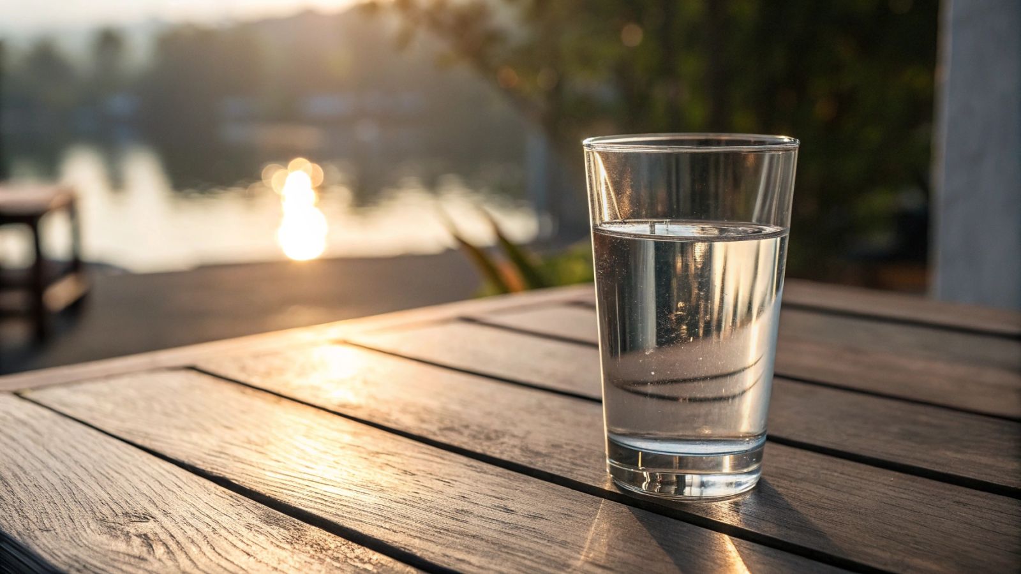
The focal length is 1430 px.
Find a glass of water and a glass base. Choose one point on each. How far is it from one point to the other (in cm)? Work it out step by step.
Glass of water: pixel (688, 302), depth: about 58.7 cm
Glass base: pixel (684, 472), depth: about 59.6 cm
Gap in the image plane: about 7.1 cm
Depth gap = 59.6 - 58.7 = 0.9 cm
Straight-line distance = sqrt(gap in the image plane^2 + depth gap^2) = sqrt(7.1^2 + 0.9^2) = 7.2 cm
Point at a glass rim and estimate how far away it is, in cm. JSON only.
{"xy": [681, 146], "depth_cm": 59.9}
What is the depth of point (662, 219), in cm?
59.8
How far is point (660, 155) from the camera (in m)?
0.595
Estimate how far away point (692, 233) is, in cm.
59.3
